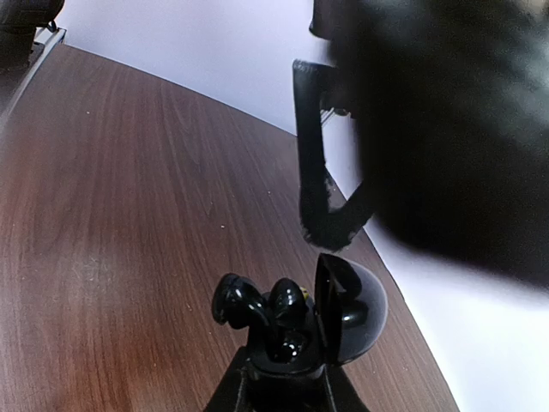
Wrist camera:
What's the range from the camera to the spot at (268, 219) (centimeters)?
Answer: 44.2cm
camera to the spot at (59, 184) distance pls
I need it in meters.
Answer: 0.237m
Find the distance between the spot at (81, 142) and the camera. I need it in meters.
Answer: 0.290m
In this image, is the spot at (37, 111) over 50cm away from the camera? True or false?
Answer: False
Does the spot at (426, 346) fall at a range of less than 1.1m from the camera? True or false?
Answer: True
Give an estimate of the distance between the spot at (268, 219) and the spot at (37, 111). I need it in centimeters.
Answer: 36.4cm
